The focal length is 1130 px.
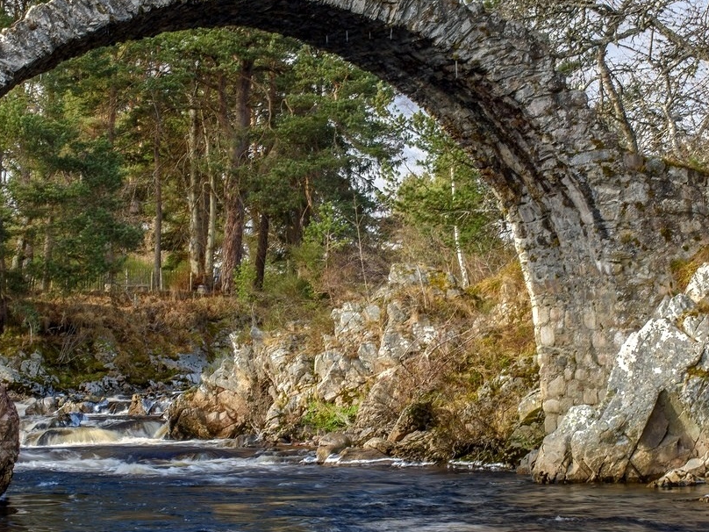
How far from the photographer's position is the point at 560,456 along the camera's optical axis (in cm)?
1092

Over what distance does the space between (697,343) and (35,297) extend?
18012 mm

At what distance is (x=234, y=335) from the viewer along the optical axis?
67.0 feet

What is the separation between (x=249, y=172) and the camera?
88.1ft

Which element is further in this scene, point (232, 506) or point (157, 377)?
point (157, 377)

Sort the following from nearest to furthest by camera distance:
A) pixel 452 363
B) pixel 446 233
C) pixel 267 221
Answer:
1. pixel 452 363
2. pixel 446 233
3. pixel 267 221

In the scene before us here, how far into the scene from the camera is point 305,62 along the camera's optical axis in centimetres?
2622

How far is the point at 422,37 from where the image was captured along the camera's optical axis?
10908 mm

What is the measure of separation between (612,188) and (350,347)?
6015 millimetres

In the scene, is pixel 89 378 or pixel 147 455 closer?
pixel 147 455

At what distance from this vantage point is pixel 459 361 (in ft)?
46.2

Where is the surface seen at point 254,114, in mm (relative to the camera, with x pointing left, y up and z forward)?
(2657, 4009, 29864)

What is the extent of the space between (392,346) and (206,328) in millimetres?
11992

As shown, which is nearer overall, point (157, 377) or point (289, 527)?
point (289, 527)

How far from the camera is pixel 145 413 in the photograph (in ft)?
67.3

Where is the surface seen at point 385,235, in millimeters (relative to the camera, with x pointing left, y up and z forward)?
(-744, 724, 26881)

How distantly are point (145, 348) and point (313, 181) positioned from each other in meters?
5.85

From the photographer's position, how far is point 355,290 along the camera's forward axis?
69.1ft

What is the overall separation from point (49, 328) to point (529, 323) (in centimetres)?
1353

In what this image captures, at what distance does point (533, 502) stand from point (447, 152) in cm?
887

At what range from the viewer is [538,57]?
1122 cm

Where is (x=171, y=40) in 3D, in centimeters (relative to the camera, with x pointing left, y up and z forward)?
(425, 524, 2626)

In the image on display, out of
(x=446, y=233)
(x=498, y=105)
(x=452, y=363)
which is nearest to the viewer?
(x=498, y=105)
